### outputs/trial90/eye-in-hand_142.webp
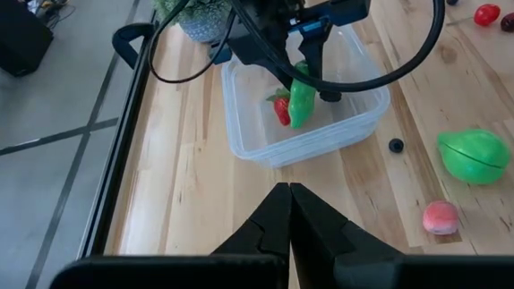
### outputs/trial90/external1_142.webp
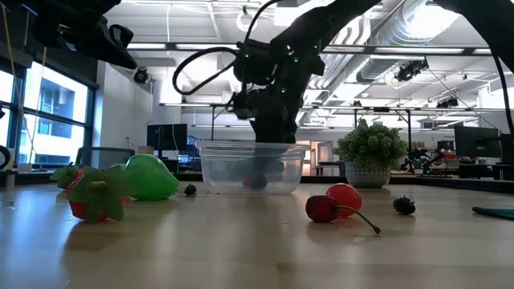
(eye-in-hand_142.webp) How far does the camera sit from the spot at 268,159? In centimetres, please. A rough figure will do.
32 cm.
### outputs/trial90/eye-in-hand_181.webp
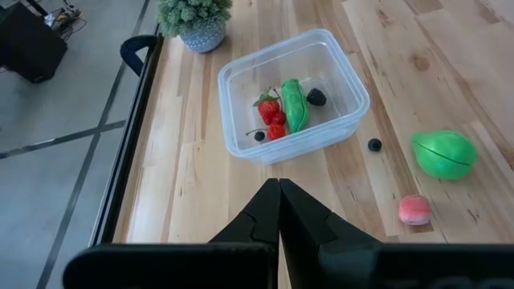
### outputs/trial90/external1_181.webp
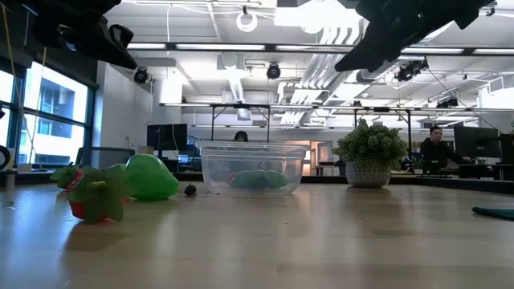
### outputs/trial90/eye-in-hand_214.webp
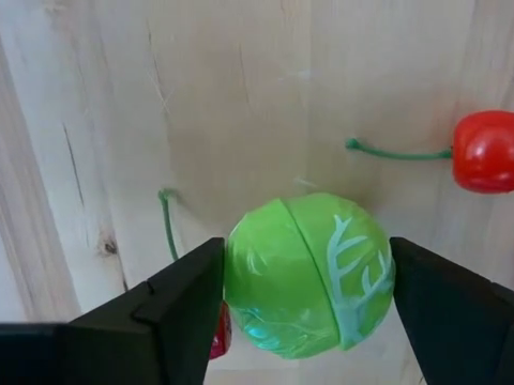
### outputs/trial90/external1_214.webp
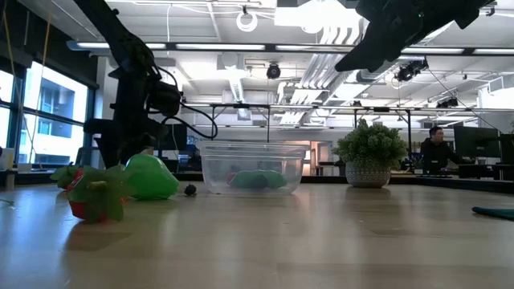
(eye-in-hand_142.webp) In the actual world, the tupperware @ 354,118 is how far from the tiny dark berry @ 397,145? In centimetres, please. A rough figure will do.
7 cm.
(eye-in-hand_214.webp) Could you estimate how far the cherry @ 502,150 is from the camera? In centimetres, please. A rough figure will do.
9 cm.
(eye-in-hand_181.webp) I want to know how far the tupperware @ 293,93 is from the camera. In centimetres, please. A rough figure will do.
36 cm.
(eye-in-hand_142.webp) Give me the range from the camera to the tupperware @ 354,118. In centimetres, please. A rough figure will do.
27 cm.
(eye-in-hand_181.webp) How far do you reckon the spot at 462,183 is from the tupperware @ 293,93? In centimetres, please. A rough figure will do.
22 cm.
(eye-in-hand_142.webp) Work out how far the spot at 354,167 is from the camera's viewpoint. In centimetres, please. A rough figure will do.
31 cm.
